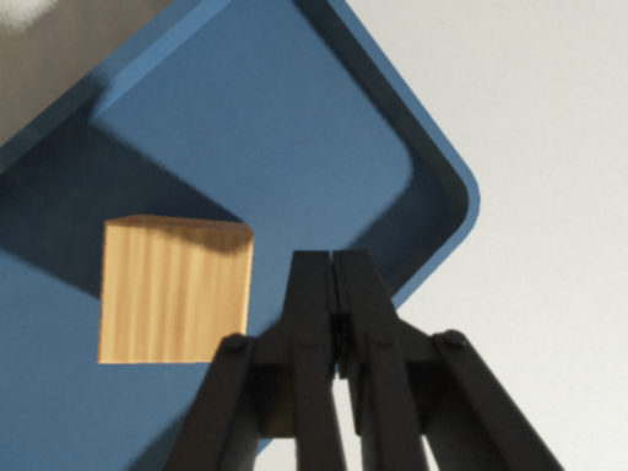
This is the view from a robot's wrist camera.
which of the block at pixel column 172, row 287 and the point at column 31, row 359 does the camera see from farther away
The point at column 31, row 359
Compared with the tray at pixel column 212, row 149, is the point at column 477, row 80 closer to the camera? Yes or no?
No
Estimate how far from the lens the point at column 53, row 417 is.
17.2 centimetres
how far apart the point at column 477, row 80 and the block at pixel column 172, row 287
20.4 centimetres
Between the point at column 588, row 69 and the tray at pixel column 212, row 149, what's the distance?
24.3 centimetres
In three-dimensional space, how far apart are the point at column 85, row 37 and the point at column 53, row 417?
18.2 centimetres
